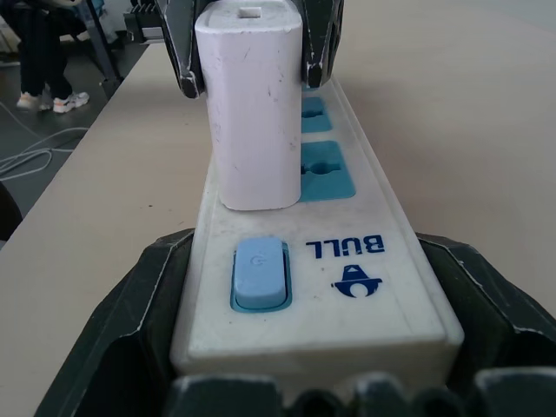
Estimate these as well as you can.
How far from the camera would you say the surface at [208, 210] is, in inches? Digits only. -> 3.7
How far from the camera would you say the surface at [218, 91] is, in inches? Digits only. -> 3.0
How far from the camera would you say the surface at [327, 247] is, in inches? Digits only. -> 3.1
